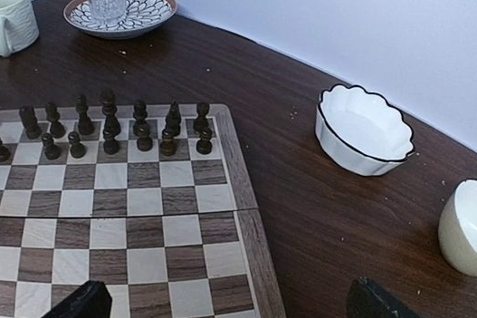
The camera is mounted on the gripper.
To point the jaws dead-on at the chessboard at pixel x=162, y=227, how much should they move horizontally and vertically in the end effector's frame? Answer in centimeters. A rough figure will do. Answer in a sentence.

To center the chessboard at pixel x=162, y=227 on the tool axis, the gripper moves 5 centimeters left and 8 centimeters down.

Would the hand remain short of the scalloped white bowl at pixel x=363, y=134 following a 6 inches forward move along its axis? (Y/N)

Y.

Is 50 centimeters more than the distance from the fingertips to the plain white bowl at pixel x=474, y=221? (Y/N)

Y.

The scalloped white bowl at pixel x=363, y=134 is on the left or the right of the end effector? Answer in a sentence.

Horizontally, the scalloped white bowl at pixel x=363, y=134 is offset from the gripper to the right.

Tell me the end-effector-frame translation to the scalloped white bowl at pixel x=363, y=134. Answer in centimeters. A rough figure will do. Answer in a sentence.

The hand-frame displacement from the fingertips to the scalloped white bowl at pixel x=363, y=134 is 19 centimeters right, 7 centimeters down and 30 centimeters forward.

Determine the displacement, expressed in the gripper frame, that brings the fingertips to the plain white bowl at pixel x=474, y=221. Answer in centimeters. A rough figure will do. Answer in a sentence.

In the end effector's frame, the offset from the fingertips to the plain white bowl at pixel x=474, y=221 is 31 centimeters right, 12 centimeters down and 16 centimeters forward.

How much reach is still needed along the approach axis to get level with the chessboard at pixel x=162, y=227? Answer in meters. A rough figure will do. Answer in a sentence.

Moving straight along its axis, the tool tip reaches the level of the chessboard at pixel x=162, y=227 after 0.13 meters.

